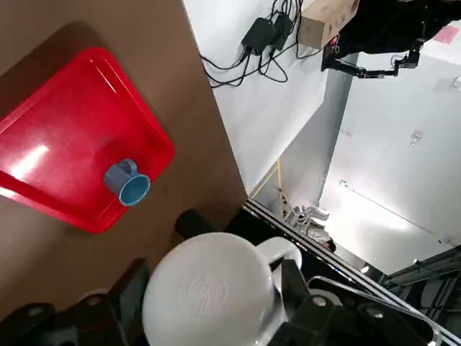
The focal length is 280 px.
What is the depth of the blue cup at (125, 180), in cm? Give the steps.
Real size: about 9.4 cm
Edges: (111, 165), (142, 198)
Size in the image = sqrt((142 - 111)^2 + (198 - 165)^2) = 45 px
Distance = focal length * real size / size in the image = 280 * 9.4 / 45 = 58.5 cm
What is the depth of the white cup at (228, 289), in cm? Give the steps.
Real size: about 6.4 cm
Edges: (146, 289), (279, 289)
Size in the image = 279 - 146 = 133 px
Distance = focal length * real size / size in the image = 280 * 6.4 / 133 = 13.5 cm
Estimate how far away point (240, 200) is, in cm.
131.3
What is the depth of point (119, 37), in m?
0.460
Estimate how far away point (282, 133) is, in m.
1.305
